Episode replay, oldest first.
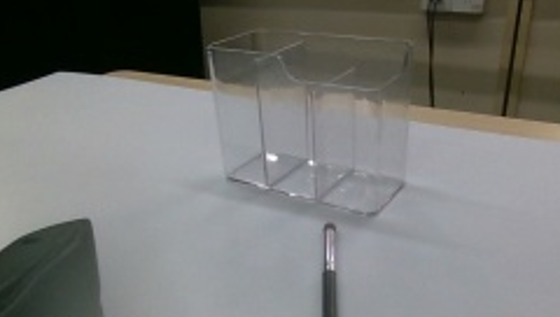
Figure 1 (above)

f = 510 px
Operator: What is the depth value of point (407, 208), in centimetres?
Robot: Roughly 33.0 cm from the viewpoint.
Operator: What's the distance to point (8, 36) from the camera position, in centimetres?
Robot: Roughly 122.9 cm.
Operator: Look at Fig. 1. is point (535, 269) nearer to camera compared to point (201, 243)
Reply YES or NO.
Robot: YES
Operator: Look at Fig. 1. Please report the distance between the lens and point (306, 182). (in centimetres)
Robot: Roughly 34.3 cm.
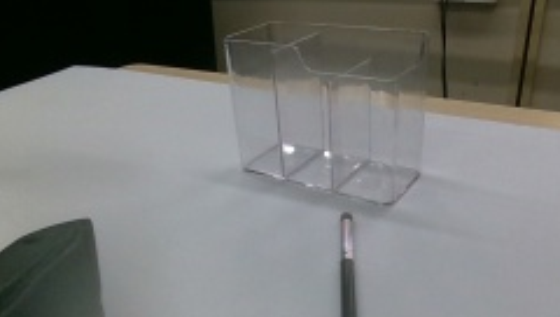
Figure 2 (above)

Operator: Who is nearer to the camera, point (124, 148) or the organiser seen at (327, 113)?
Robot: The organiser seen at (327, 113) is nearer.
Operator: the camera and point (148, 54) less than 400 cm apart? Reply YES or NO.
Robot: YES
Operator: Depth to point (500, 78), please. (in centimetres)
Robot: Maybe 148.9 cm.
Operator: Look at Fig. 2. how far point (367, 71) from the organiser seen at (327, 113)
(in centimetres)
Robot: Around 5.3 cm.
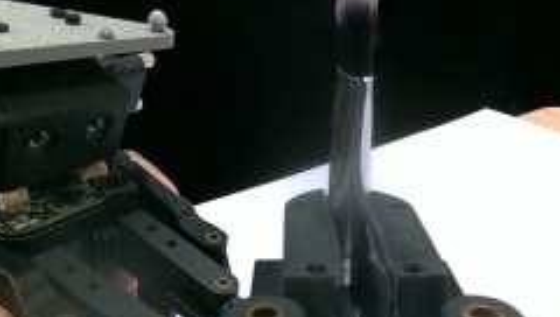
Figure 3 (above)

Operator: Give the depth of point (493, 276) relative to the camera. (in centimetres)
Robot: Looks like 33.3 cm.
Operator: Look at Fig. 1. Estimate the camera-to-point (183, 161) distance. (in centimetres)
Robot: It's about 42.5 cm away.
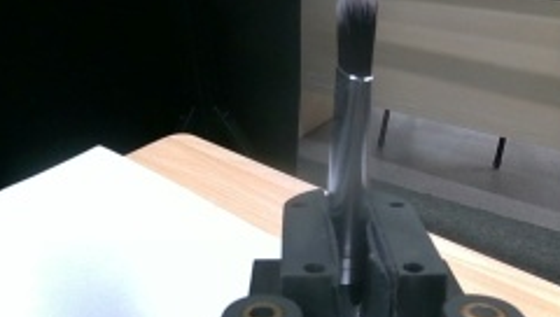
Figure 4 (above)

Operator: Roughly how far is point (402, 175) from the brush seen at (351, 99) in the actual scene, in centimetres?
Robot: My estimate is 171.3 cm.
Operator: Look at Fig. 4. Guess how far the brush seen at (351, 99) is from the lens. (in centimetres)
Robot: Its depth is about 8.7 cm.
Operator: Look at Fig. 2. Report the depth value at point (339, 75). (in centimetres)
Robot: 30.8 cm from the camera.
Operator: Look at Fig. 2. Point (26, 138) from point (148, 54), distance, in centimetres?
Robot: 118.8 cm or so.
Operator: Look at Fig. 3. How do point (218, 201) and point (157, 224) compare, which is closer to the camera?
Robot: Going with point (157, 224).
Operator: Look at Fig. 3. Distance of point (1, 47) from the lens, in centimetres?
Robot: Somewhere near 12.8 cm.
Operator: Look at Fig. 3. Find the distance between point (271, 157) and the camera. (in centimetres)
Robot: Somewhere near 106.5 cm.
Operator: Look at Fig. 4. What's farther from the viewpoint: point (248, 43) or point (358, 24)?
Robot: point (248, 43)
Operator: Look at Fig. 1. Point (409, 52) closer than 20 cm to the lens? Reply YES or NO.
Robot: NO
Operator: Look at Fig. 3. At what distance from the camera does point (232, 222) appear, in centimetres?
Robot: Looks like 46.2 cm.
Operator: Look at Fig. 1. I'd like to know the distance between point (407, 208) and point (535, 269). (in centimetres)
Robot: About 9.0 cm.
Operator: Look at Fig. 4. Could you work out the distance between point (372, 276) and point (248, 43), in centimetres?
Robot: 131.4 cm
